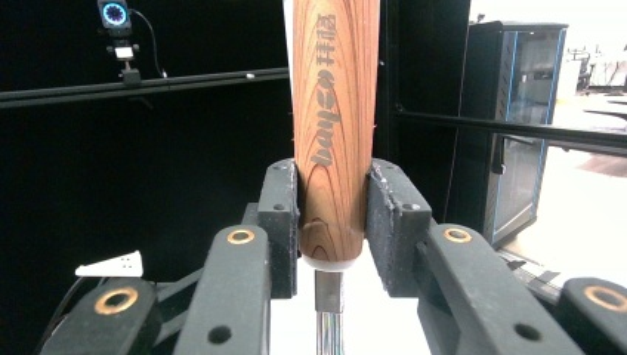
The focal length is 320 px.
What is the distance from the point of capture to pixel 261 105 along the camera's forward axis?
1239 mm

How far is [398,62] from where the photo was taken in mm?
1419

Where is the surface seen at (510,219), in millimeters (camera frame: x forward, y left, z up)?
(1871, -1160, -249)

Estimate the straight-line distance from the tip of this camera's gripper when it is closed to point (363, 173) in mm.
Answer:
18

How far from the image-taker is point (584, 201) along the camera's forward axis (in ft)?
7.423

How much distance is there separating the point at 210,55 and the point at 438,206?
118.8cm

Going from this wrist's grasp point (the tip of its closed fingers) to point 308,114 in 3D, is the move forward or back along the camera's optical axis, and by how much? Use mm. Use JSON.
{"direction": "back", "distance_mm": 20}

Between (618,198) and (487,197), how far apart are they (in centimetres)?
154.5

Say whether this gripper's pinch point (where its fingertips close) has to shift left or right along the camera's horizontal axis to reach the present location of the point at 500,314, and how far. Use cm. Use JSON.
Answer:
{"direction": "right", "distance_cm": 2.1}

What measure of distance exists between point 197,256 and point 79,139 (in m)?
0.574

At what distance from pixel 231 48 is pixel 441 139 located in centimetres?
94.3

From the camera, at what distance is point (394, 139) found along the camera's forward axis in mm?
1531

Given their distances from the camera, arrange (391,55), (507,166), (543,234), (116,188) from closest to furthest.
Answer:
(116,188), (391,55), (507,166), (543,234)

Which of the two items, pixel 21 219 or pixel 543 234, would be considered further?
pixel 543 234

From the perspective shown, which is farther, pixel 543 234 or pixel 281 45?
pixel 543 234

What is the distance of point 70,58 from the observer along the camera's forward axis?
889 mm

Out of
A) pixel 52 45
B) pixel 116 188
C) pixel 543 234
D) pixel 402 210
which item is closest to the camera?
pixel 402 210

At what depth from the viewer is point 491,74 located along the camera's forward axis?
125.0cm

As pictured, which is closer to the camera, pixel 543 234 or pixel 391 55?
pixel 391 55

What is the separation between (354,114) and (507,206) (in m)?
2.003

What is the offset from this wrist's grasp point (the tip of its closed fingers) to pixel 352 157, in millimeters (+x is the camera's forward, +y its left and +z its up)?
(-18, -3, 12)

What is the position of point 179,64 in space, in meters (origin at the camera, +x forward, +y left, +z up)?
(1.042, 0.433, 0.367)

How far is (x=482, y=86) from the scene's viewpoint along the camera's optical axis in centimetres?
128.2

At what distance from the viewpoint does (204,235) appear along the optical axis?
4.093ft

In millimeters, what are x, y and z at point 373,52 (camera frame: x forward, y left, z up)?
(91, -17, 35)

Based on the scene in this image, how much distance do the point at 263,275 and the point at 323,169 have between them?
4.2cm

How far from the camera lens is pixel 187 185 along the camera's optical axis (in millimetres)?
1163
